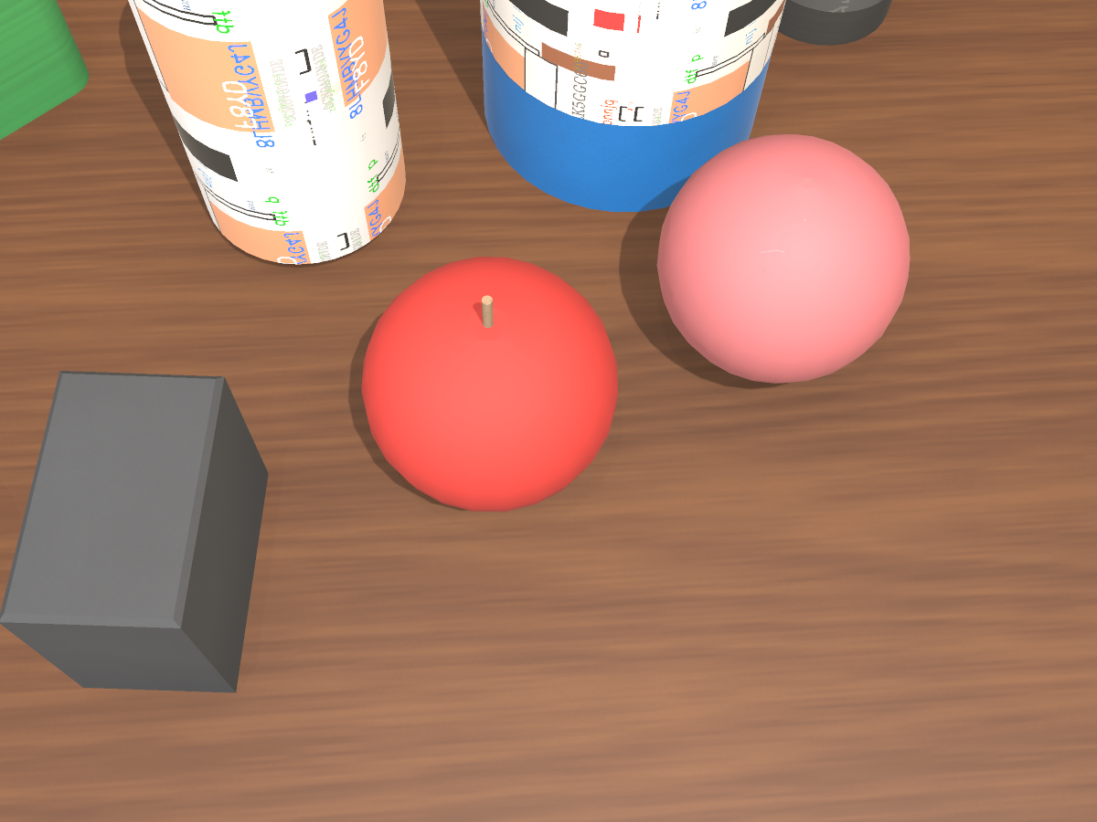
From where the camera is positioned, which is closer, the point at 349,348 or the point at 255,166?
the point at 255,166

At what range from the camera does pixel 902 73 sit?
1.310ft

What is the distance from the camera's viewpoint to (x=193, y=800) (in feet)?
0.946

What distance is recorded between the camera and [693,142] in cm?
34.7

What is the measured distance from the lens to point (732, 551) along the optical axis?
1.052ft

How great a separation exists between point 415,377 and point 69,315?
13.0 cm

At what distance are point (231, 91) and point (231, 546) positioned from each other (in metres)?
0.110

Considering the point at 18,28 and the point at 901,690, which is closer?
the point at 901,690

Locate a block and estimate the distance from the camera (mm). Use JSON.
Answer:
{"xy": [140, 533], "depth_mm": 258}

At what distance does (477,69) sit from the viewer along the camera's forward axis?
0.396 m

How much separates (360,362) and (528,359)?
8.2 cm

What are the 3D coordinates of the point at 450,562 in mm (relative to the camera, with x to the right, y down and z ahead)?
(-26, 40, 317)

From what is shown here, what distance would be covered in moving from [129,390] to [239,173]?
7.4cm

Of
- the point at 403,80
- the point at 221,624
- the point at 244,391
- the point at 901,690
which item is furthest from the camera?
the point at 403,80

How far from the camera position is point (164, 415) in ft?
0.888

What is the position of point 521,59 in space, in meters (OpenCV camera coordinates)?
(-0.007, -0.097, 0.331)

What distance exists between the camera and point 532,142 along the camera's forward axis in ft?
1.171

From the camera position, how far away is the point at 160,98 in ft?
1.270
